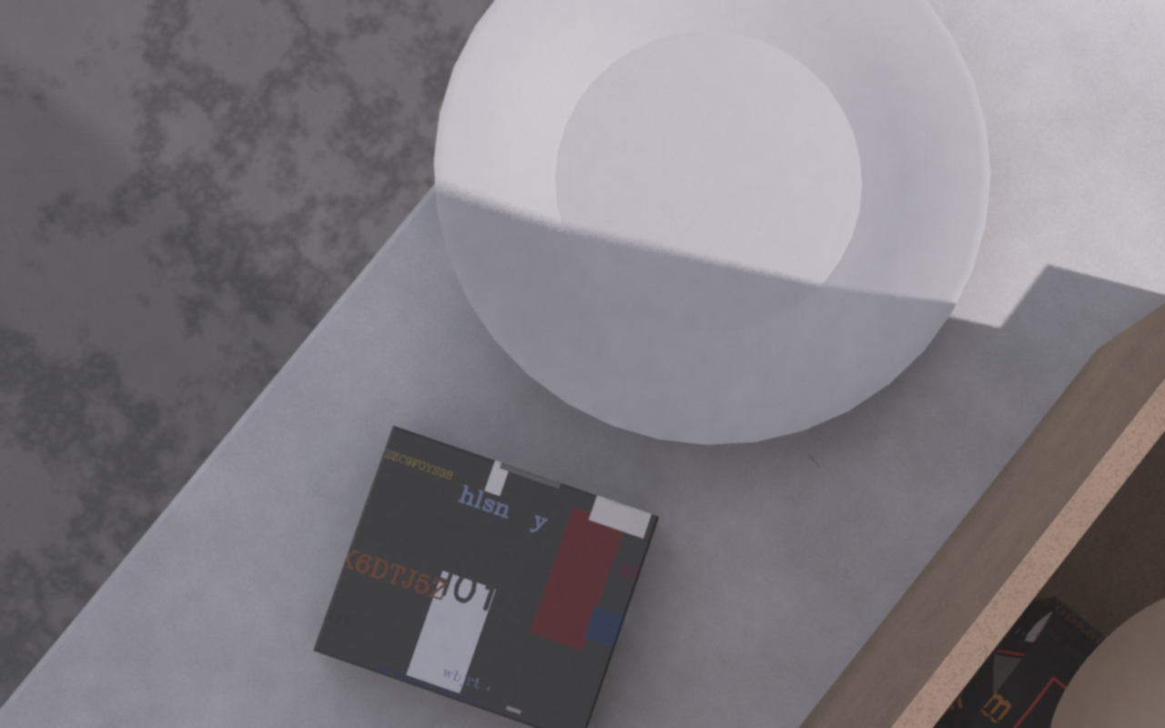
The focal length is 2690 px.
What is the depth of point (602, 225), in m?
0.83
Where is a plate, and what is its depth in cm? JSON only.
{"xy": [712, 202], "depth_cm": 83.2}
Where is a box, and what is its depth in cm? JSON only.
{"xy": [486, 583], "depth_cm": 79.1}
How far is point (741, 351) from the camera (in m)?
0.82
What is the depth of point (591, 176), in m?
0.83
